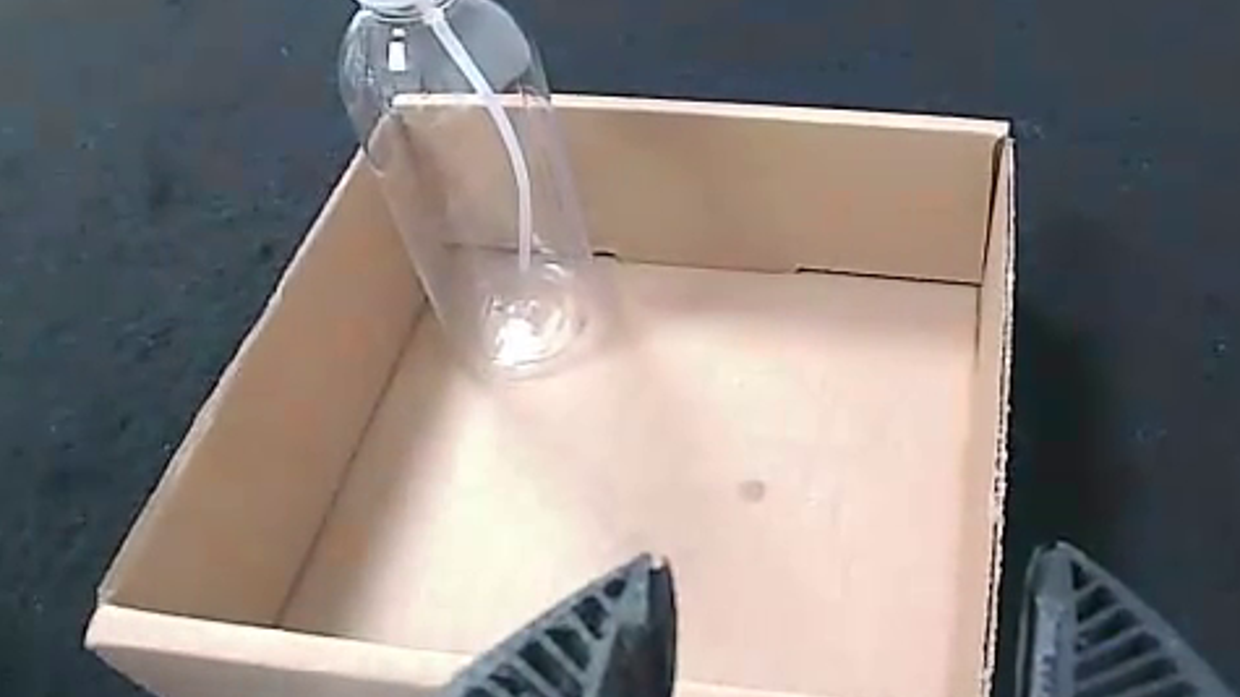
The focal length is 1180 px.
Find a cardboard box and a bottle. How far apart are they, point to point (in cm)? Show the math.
Cardboard box: pixel (781, 424), depth ≈ 27.0 cm
Bottle: pixel (492, 236), depth ≈ 25.6 cm
Difference in the image plane ≈ 7.5 cm
Depth difference = 27.0 - 25.6 = 1.4 cm
Total distance = √(difference in the image plane² + depth difference²) = √(7.5² + 1.4²) = 7.6 cm
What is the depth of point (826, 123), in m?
0.260
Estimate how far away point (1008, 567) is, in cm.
24.7
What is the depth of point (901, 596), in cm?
24.4
